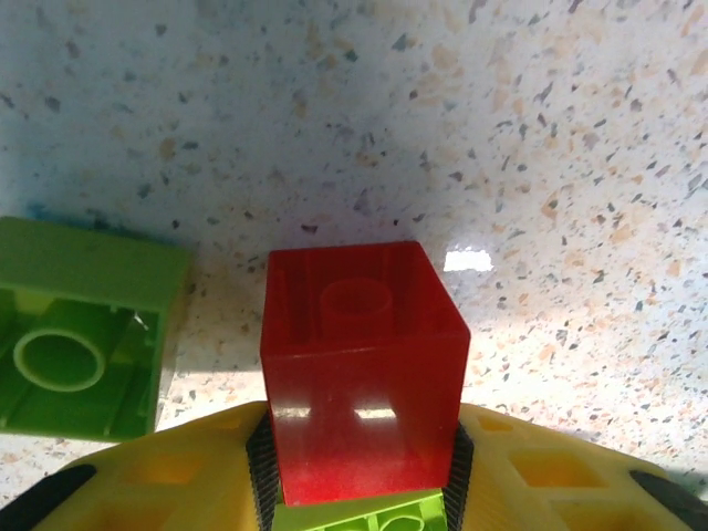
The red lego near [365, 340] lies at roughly 6.7 centimeters from the camera.
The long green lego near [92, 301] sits 6.7 centimeters from the camera.
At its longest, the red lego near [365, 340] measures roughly 4.9 centimeters.
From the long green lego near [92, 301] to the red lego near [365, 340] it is 4.3 centimeters.
